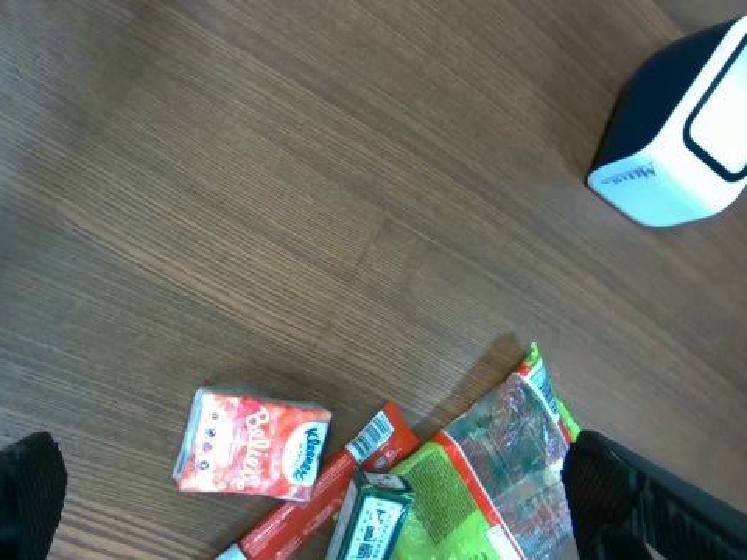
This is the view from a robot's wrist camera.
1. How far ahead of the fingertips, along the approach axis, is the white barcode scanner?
27.3 cm
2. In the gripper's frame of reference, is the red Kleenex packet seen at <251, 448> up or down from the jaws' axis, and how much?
down by 12.0 cm
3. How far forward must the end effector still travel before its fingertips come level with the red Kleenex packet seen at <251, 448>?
12.5 cm
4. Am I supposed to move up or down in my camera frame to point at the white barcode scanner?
up
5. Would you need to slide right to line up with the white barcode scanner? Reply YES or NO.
YES
